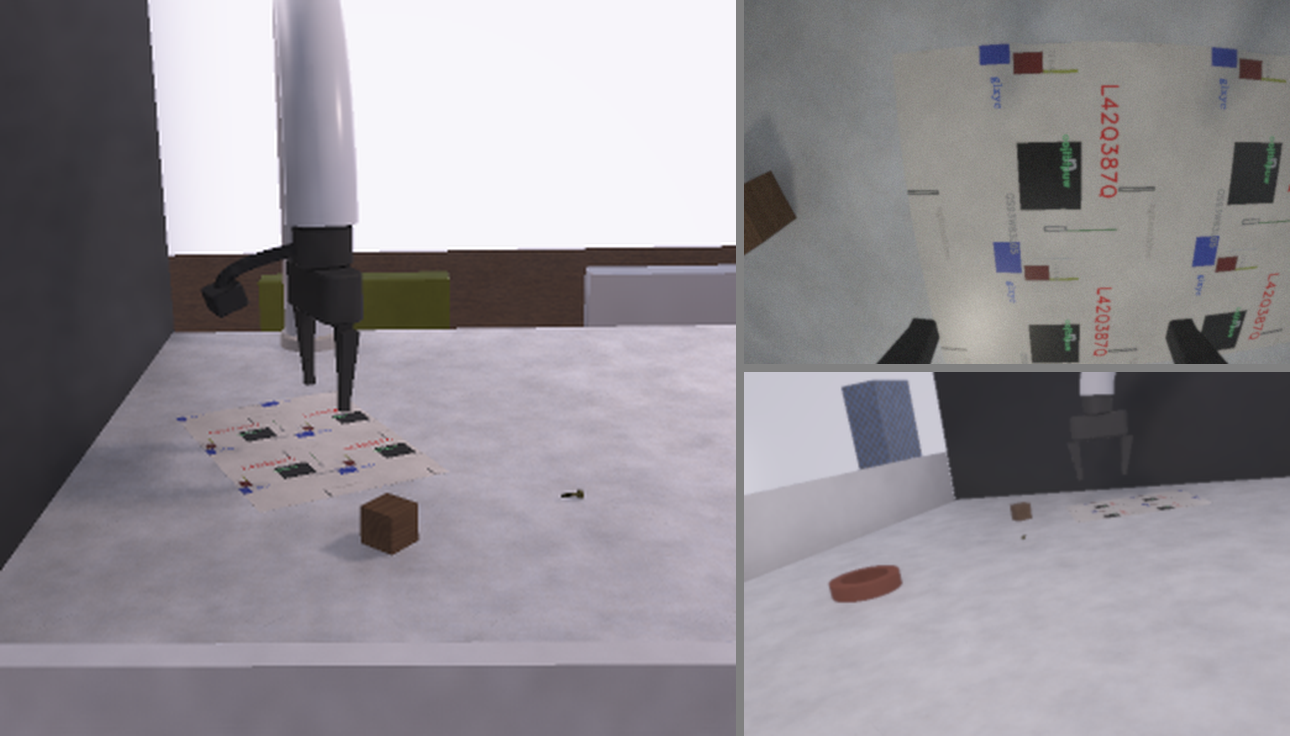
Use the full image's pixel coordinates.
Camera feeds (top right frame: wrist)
Query: Along the hand's own axes, what displacement gets it to the block seen at (753, 214) in cm? Round it.
Result: 18 cm left, 3 cm up, 5 cm forward
